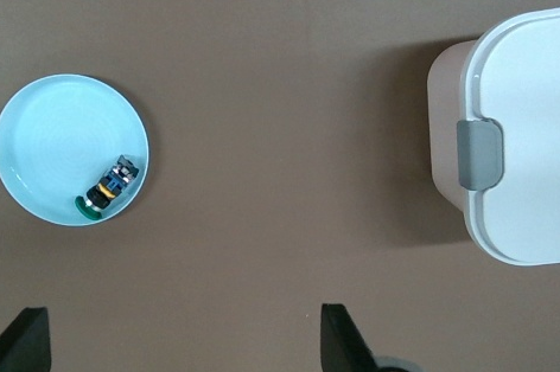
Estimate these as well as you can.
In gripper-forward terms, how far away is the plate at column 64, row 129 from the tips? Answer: 40.0 cm.
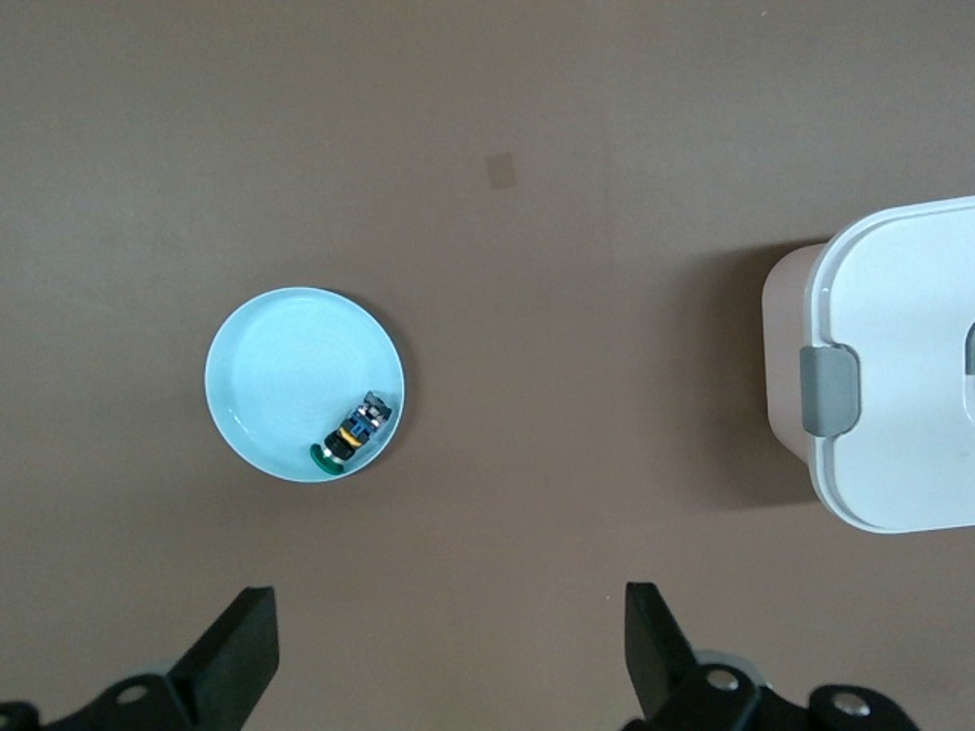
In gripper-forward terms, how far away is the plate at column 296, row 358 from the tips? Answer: 40.0 cm.
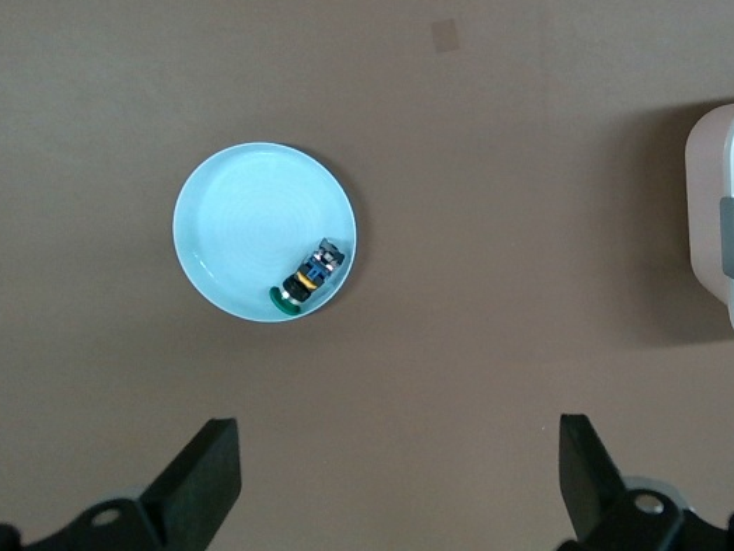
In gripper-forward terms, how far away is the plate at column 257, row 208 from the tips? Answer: 40.0 cm.
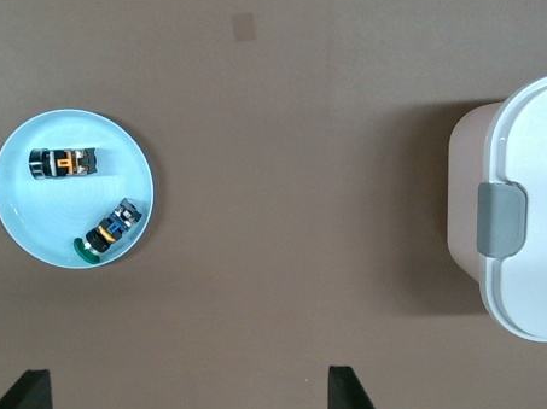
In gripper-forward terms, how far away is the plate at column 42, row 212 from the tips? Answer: 39.5 cm.
